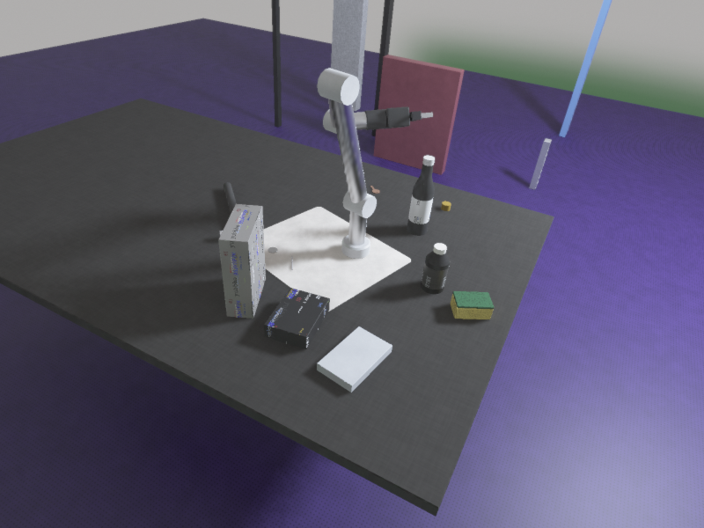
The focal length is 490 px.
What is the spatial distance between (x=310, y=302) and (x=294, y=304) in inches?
1.41

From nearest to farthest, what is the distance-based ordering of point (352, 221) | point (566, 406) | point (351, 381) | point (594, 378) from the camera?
point (351, 381), point (352, 221), point (566, 406), point (594, 378)

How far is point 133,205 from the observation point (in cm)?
146.7

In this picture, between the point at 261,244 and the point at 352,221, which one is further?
the point at 352,221

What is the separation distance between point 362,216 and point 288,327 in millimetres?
373

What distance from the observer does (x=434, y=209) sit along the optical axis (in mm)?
1569

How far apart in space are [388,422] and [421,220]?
66.3 cm

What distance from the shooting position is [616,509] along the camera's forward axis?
1.431 m

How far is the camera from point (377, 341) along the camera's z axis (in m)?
1.051

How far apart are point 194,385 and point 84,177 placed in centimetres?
97.4

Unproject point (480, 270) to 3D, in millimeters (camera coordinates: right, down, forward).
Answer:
(343, 18, 1319)

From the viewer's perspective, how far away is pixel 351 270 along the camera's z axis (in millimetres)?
1277

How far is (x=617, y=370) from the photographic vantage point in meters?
1.882

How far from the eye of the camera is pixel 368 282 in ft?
4.079

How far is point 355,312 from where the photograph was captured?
3.770 ft

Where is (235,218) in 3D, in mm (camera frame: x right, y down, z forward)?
(-250, -97, 1055)

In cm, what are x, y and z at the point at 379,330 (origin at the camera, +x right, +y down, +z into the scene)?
(6.2, 14.9, 110.7)

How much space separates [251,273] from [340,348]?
246 mm

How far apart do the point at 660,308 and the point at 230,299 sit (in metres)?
2.001

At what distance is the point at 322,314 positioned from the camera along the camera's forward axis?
3.603ft

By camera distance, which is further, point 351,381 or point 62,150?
point 62,150

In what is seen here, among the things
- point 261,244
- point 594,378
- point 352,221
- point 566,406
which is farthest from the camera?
point 594,378

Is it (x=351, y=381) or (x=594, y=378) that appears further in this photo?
(x=594, y=378)
